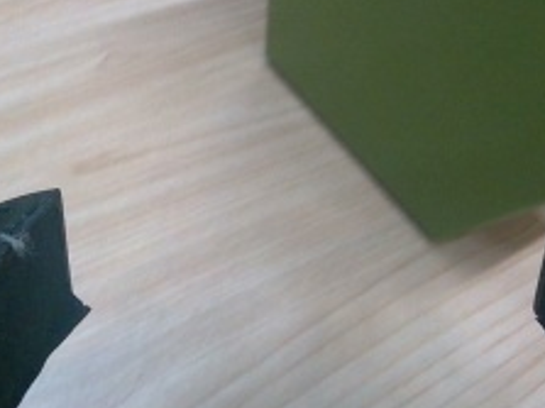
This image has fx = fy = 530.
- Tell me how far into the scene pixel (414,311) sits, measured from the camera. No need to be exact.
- 18 centimeters from the camera.
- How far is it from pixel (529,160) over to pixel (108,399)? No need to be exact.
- Roughly 14 centimeters.
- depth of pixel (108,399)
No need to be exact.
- It's roughly 16 centimeters from the lens.
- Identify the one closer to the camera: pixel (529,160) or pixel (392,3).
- That's pixel (529,160).
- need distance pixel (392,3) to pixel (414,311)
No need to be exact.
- It comes to 10 centimeters.
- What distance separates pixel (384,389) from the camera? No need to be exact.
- Estimated at 16 centimeters.
